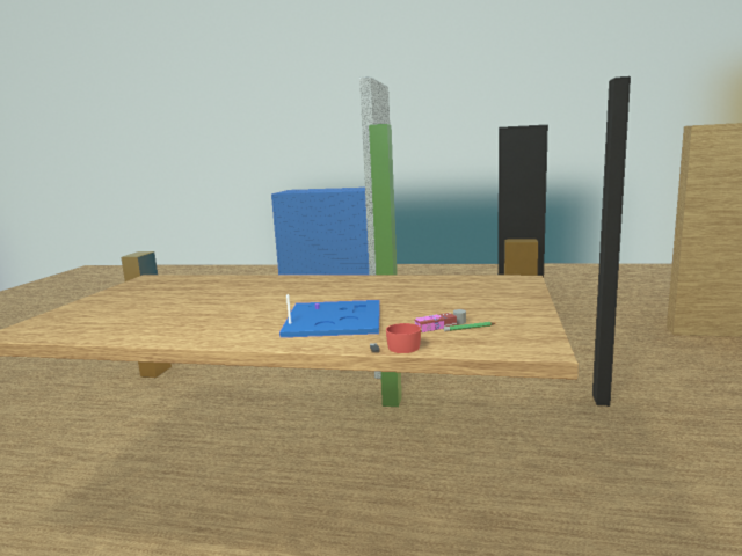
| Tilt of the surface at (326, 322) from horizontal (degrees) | 2° |
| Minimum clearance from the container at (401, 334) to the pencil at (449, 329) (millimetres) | 77 millimetres |
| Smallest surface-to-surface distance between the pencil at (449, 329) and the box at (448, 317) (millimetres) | 10 millimetres |
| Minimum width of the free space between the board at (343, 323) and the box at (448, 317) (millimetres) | 69 millimetres |
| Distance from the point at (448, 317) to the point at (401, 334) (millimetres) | 113 millimetres |
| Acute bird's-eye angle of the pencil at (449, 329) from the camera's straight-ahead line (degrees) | 79° |
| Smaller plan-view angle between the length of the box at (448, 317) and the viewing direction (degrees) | 69° |
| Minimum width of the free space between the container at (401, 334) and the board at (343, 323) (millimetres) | 58 millimetres |
